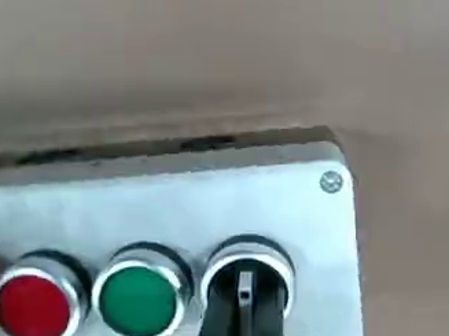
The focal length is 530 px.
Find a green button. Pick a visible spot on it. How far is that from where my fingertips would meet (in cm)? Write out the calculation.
Where the fingertips would meet: pixel (251, 309), depth: about 15.6 cm
Green button: pixel (136, 302), depth: about 15.9 cm
Forward = object depth - fingertip depth = 15.9 - 15.6 = 0.3 cm
Right of the fingertips: about -3.5 cm
Down from the fingertips: about -0.1 cm
Distance = sqrt(forward^2 + right^2 + down^2) = sqrt(0.3^2 + (-3.5)^2 + (-0.1)^2) = 3.5 cm
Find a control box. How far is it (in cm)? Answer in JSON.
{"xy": [11, 268], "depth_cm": 15.8}
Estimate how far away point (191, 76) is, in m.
0.225
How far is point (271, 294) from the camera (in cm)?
14.1
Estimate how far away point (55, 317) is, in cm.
15.8
